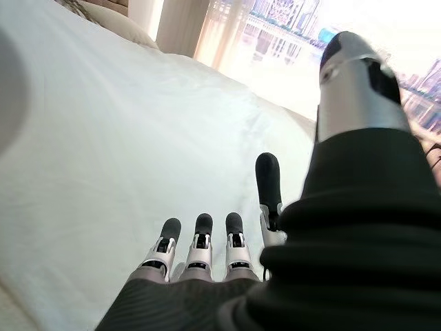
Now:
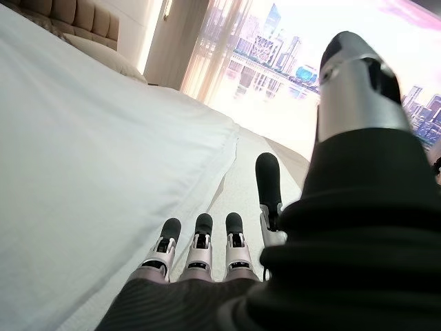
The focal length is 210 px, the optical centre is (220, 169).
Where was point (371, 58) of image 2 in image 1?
on the gripper
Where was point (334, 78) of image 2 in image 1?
on the gripper
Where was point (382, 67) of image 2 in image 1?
on the gripper
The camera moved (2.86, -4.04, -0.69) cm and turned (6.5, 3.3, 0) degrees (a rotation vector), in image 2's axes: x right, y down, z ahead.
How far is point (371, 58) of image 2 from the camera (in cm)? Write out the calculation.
In image 1: it moves with the camera, so can't triangulate
Depth by eye ~ 6.2 cm
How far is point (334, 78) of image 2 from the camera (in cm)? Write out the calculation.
In image 1: it moves with the camera, so can't triangulate
Depth by eye ~ 6.7 cm
